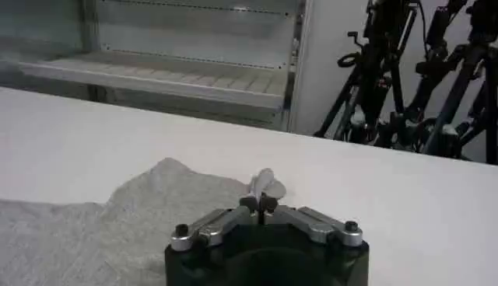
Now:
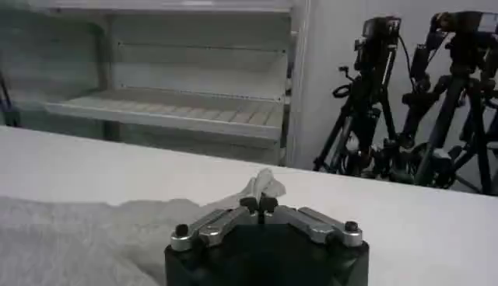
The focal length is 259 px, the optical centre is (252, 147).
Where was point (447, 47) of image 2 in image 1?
[468, 11]
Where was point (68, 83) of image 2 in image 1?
[46, 42]
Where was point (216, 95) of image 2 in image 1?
[212, 61]
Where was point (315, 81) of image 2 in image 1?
[318, 49]
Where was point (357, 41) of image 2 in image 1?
[370, 2]
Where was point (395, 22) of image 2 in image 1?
out of view
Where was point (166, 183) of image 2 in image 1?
[158, 148]
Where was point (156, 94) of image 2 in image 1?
[146, 58]
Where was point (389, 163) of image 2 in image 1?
[392, 139]
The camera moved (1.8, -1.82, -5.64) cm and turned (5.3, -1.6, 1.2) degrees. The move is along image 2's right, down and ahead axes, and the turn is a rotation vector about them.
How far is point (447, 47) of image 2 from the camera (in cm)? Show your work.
Same point in image 1: (468, 11)
Lens distortion: small
With the camera's turn undone = (468, 11) rotated by (-5.3, 1.6, -1.2) degrees = (468, 33)
Disparity in x = 468 - 447 = 21 px
Pixels from centre = 468 - 252 = 216 px
Depth = (focal length * move right - pixels from centre * move ahead) / disparity = (259 * 1.8 - 216 * (-5.64)) / 21 = (466.2 - (-1218.24)) / 21 = 1684.44 / 21 = 80.2 cm
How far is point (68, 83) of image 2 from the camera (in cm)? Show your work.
Same point in image 1: (46, 42)
Lens distortion: small
With the camera's turn undone = (46, 42) rotated by (-5.3, 1.6, -1.2) degrees = (62, 75)
Disparity in y = 75 - 83 = -8 px, too small to triangulate
Depth by eye ≈ 108.0 cm
